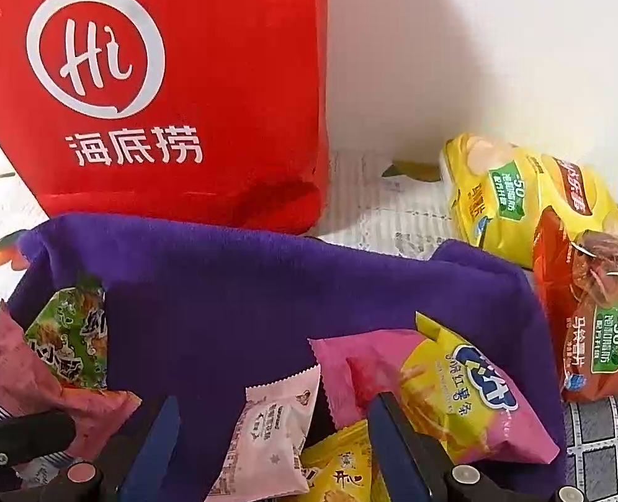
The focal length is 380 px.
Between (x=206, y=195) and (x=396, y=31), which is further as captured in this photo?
(x=396, y=31)

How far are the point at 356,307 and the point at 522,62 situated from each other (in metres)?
0.250

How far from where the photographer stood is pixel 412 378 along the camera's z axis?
0.152 m

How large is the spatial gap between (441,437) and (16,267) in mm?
340

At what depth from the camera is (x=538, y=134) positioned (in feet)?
1.000

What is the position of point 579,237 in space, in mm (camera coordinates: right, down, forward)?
(170, -14, 197)

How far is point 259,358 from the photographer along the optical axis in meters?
0.210

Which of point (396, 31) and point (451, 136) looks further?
point (451, 136)

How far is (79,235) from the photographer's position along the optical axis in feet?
0.789

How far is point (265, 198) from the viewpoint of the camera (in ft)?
0.770

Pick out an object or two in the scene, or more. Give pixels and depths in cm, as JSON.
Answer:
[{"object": "red bag", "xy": [155, 65], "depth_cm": 16.1}, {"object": "pale pink packet", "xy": [267, 443], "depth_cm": 15.0}]

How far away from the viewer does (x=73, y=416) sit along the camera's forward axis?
0.129 metres

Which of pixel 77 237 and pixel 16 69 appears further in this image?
pixel 77 237

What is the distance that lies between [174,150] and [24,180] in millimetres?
140

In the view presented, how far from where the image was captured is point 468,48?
0.257 metres

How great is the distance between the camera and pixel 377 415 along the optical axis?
102 millimetres

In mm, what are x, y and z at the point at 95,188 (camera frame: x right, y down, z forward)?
(-147, -48, 236)

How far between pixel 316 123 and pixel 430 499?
178 mm
